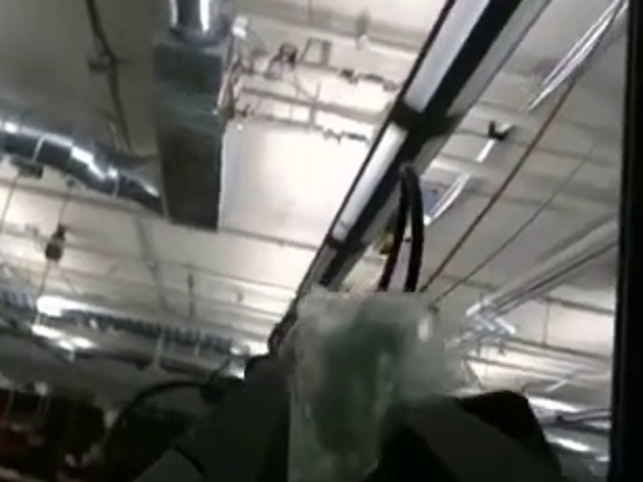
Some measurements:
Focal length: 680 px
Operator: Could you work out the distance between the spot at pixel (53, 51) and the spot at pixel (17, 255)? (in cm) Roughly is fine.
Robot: My estimate is 233 centimetres.
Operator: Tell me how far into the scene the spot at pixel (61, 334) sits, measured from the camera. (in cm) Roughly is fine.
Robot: Roughly 484 centimetres.
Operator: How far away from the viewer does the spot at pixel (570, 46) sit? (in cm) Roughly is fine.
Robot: Around 265 centimetres.
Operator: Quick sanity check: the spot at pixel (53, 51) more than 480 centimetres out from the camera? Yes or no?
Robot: No
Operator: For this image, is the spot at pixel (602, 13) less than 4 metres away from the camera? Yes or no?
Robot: Yes
